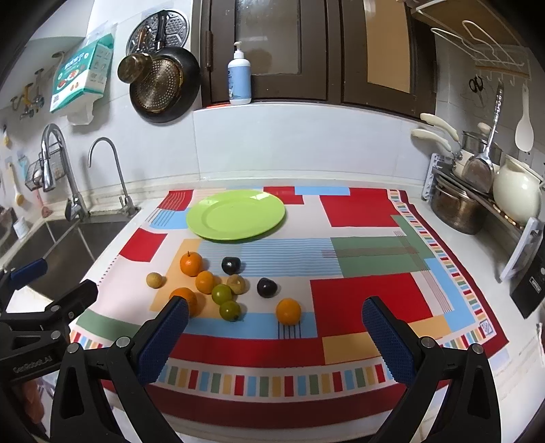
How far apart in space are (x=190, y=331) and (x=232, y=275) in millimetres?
100

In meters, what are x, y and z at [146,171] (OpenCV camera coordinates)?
(-0.409, -0.200, 0.551)

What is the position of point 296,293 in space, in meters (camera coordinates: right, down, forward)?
(0.030, 0.084, 0.293)

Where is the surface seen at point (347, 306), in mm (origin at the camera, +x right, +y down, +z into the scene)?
(101, 101, 270)

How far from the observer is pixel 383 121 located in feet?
1.524

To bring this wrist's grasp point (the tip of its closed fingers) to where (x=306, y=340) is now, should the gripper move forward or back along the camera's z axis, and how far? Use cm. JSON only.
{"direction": "forward", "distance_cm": 10.1}

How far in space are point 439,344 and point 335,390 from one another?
16.6 centimetres

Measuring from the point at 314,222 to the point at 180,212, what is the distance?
334 mm

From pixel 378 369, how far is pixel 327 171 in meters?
0.504

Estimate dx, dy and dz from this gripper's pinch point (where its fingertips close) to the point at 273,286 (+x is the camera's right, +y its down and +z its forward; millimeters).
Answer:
(-4, 34, 150)

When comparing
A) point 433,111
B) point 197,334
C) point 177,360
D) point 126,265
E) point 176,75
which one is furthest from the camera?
point 433,111

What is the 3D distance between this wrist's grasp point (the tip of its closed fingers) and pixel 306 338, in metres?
0.142

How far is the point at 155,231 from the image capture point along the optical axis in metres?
0.422

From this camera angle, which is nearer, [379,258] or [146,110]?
[379,258]

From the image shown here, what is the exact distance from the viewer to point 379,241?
391mm

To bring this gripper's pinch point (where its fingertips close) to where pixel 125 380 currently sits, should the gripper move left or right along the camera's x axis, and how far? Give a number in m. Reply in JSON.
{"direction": "left", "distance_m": 0.049}

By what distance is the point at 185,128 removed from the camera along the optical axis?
485 mm

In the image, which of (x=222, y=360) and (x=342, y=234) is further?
(x=342, y=234)

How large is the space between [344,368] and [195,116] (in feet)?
2.018

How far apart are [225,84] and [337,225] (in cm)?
49.1

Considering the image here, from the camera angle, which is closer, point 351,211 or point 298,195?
point 351,211

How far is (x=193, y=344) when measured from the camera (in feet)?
0.725

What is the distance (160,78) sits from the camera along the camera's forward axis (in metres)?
0.358

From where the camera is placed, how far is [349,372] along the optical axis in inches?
7.50

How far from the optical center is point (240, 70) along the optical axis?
40.4 centimetres

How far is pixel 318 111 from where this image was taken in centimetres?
46.6

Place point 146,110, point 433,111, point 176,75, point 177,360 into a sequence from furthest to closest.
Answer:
point 433,111, point 146,110, point 176,75, point 177,360
